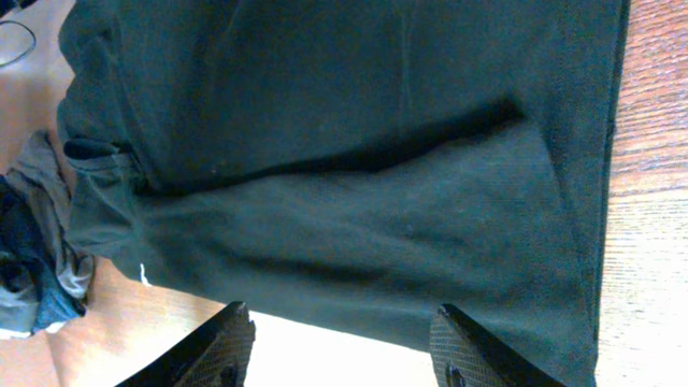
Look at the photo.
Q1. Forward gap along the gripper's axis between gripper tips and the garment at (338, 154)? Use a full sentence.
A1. Along the gripper's pointing direction, the garment at (338, 154) lies ahead of the fingertips by 15.8 centimetres.

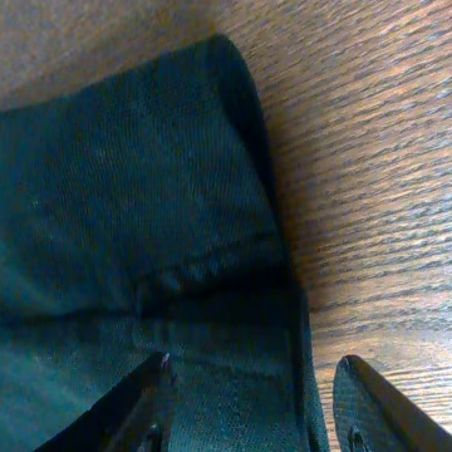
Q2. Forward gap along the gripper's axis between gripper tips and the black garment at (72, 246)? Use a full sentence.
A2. Along the gripper's pointing direction, the black garment at (72, 246) lies ahead of the fingertips by 4.6 centimetres.

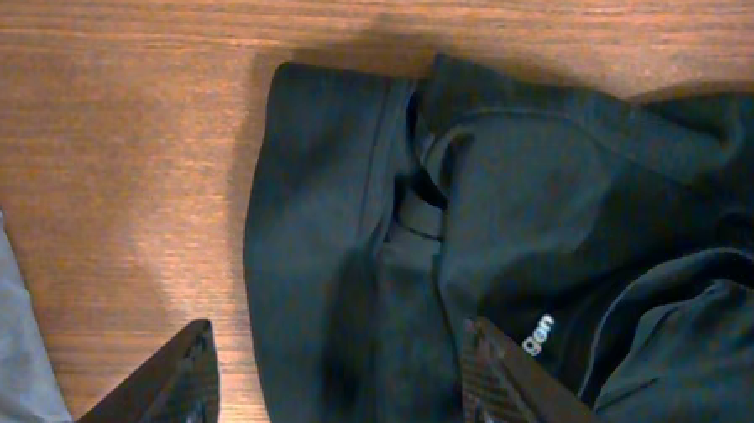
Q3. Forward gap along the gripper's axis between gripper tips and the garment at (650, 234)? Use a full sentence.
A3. Along the gripper's pointing direction, the garment at (650, 234) lies ahead of the fingertips by 14.6 centimetres.

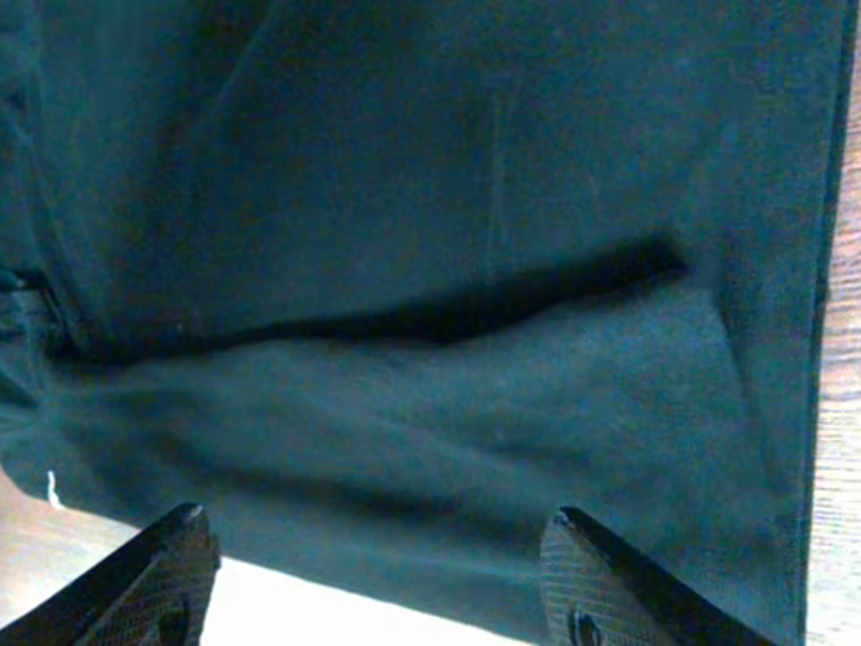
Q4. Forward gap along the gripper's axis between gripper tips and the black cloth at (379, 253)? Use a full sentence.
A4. Along the gripper's pointing direction, the black cloth at (379, 253) lies ahead of the fingertips by 16.6 centimetres.

